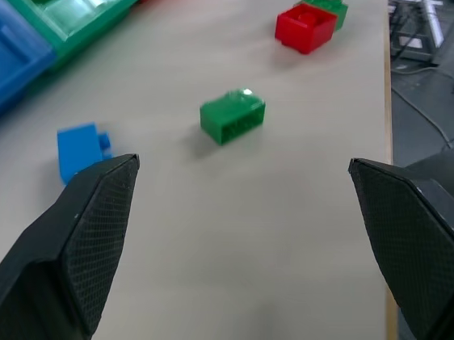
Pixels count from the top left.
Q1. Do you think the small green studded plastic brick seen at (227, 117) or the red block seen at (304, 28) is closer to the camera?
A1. the small green studded plastic brick

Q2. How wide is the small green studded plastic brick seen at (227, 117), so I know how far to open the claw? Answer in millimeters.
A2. 24 mm

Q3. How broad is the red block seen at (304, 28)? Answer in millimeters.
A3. 44 mm

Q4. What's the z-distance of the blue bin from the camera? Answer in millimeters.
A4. 171 mm

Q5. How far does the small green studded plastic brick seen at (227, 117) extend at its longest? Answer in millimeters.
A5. 36 mm

